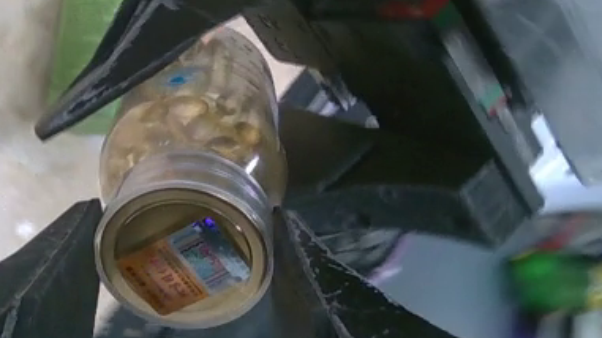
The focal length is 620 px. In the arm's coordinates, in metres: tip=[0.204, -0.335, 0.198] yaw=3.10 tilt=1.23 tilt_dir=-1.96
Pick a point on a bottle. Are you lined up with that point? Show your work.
Bottle: pixel (193, 160)
Going straight down, the gripper lands at: (184, 215)
Error right in the image ≈ -0.006 m
Error up in the image ≈ 0.011 m
Image right, in the arm's axes = (cos(yaw), sin(yaw)) = (cos(3.10), sin(3.10)) = (-0.999, 0.042)
Image up, in the arm's axes = (-sin(yaw), cos(yaw)) = (-0.042, -0.999)
Move = error right · image right + error up · image up = -0.006 · (-0.999, 0.042) + 0.011 · (-0.042, -0.999) = (0.006, -0.011) m
New position = tip + move = (0.204, -0.335) + (0.006, -0.011) = (0.210, -0.346) m
Distance to move = √(0.006² + (-0.011)²) = 0.013 m
Lined up (within 0.02 m)? 0.013 < 0.02, so yes
